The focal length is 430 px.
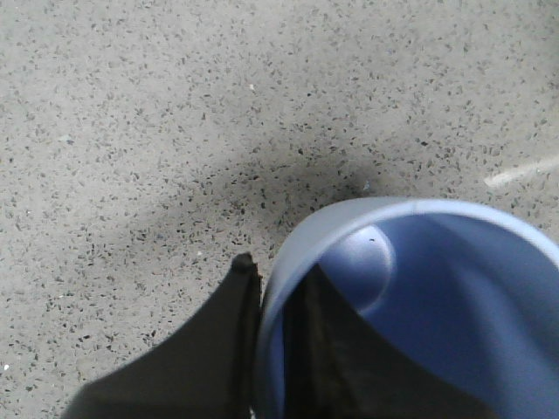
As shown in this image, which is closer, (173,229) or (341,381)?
(341,381)

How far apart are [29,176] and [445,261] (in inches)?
8.08

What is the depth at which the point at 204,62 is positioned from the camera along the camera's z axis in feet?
0.74

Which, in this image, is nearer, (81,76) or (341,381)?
(341,381)

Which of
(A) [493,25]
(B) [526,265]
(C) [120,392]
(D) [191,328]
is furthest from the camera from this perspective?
(A) [493,25]

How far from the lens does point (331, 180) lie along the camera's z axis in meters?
0.21

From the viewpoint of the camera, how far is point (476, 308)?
0.455 ft

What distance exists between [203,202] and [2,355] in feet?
0.42

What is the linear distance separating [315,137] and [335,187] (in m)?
0.03

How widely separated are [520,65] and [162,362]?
0.718 ft

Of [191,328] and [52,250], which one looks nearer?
[191,328]

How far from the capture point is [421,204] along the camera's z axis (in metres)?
0.10

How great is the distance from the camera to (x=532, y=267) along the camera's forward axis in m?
0.11

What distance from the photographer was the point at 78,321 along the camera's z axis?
0.707 ft

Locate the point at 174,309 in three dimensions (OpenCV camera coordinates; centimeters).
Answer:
(-5.2, 5.9, 21.3)

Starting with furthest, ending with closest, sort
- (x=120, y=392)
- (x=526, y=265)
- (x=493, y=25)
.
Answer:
(x=493, y=25), (x=526, y=265), (x=120, y=392)

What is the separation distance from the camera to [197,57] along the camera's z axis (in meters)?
0.23

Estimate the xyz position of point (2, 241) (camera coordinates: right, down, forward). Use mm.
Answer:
(-143, 26, 223)

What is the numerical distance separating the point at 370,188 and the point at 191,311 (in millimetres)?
107

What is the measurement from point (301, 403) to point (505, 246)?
7.3cm

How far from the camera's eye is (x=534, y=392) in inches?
4.47

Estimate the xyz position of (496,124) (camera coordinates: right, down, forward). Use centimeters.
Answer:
(10.6, -3.2, 21.1)

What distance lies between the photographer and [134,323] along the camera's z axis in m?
0.21
